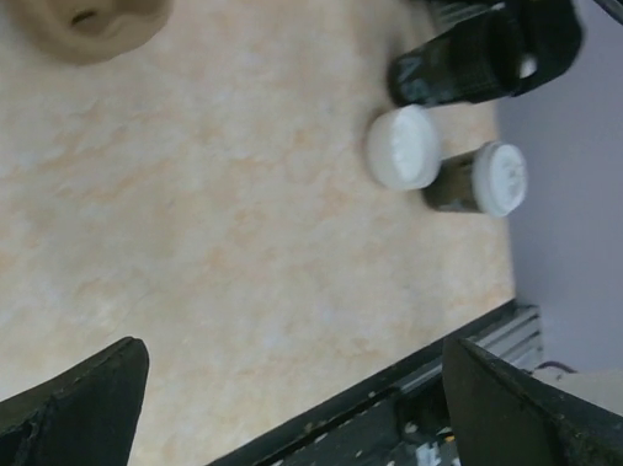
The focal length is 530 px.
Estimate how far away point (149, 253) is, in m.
0.431
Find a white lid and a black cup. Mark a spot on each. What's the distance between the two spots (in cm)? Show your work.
White lid: at (404, 149), depth ≈ 59.3 cm
Black cup: at (466, 67), depth ≈ 54.5 cm
Difference in the image plane ≈ 9.1 cm
Depth difference = 59.3 - 54.5 = 4.8 cm
Total distance = √(difference in the image plane² + depth difference²) = √(9.1² + 4.8²) = 10.3 cm
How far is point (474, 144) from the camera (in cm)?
77.4
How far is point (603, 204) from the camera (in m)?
0.808
